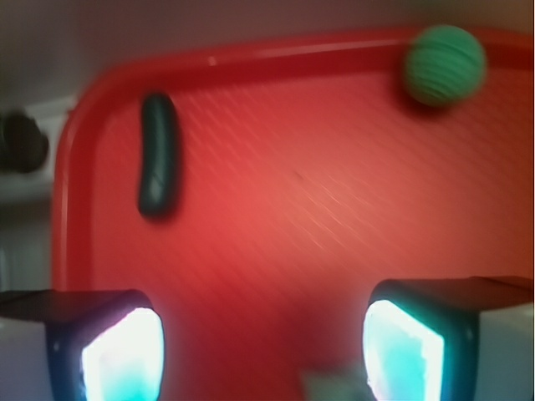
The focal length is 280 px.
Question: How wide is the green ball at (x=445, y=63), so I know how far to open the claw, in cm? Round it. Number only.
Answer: 4

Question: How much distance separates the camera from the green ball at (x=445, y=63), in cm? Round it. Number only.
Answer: 13

